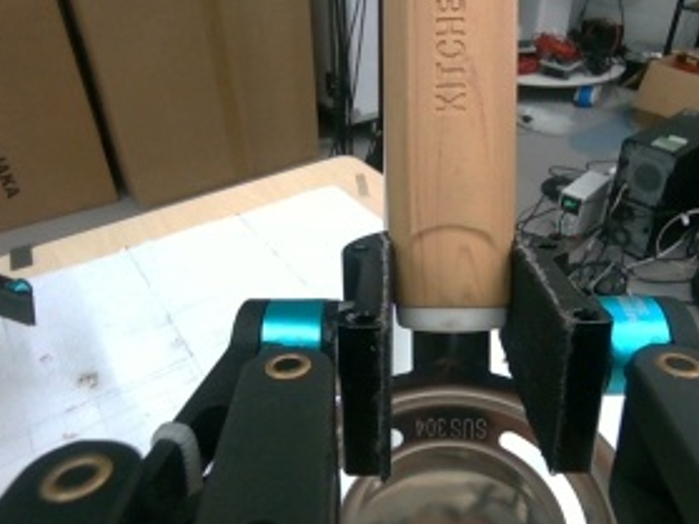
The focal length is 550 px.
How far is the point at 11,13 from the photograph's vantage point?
5.331 ft

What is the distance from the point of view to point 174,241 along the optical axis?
2.057 ft

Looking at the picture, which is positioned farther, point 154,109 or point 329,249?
point 154,109

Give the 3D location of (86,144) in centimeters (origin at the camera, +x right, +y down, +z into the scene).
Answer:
(-87.8, -39.6, 189.4)

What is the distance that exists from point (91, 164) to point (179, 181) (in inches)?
11.27

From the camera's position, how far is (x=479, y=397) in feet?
0.280

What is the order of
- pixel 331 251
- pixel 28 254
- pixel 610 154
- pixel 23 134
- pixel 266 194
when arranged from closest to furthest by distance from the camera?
pixel 331 251
pixel 28 254
pixel 266 194
pixel 23 134
pixel 610 154

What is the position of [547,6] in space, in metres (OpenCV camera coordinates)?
(1.035, -1.336, 2.749)

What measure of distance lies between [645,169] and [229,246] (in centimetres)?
135.2

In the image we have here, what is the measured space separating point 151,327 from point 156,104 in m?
1.544

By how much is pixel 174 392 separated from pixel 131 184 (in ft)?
5.475

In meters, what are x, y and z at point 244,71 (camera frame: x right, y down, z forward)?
(-0.372, -0.682, 1.978)

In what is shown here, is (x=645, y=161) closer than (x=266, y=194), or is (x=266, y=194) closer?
(x=266, y=194)

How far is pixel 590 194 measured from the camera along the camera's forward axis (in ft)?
5.500

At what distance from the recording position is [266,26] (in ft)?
6.392

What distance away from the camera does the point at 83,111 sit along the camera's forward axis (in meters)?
1.846

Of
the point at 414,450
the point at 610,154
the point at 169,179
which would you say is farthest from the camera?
the point at 610,154

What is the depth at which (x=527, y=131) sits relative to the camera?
8.247ft

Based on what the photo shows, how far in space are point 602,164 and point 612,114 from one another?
644 millimetres

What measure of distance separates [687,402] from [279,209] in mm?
637

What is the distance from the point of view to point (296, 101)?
215.4 centimetres

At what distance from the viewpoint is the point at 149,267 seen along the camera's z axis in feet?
1.925
